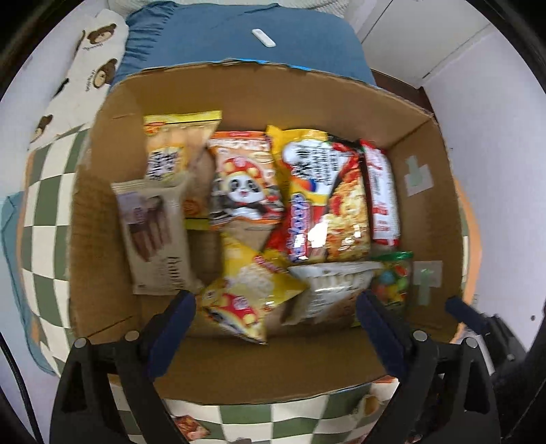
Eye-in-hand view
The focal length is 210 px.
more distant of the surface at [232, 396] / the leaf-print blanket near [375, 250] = Leaf-print blanket not found.
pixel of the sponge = Not found.
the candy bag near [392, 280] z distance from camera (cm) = 19
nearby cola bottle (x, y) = Not visible.
